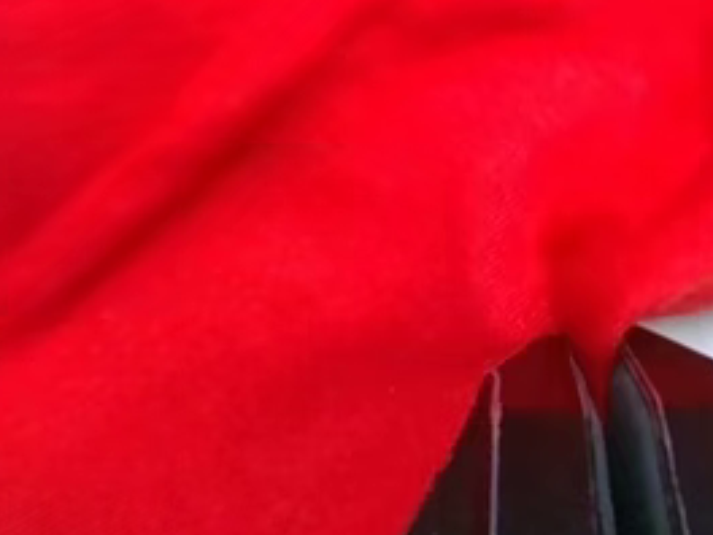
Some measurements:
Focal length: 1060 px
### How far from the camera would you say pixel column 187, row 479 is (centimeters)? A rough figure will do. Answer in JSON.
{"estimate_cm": 10}

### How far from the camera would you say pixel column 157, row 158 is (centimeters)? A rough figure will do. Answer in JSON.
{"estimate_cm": 11}

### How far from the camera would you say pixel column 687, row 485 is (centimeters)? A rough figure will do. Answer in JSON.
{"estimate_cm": 7}

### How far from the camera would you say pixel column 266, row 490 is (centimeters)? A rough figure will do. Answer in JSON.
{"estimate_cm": 10}

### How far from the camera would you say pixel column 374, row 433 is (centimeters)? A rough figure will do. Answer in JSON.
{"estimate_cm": 10}

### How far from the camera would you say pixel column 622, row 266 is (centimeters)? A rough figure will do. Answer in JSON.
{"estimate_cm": 9}

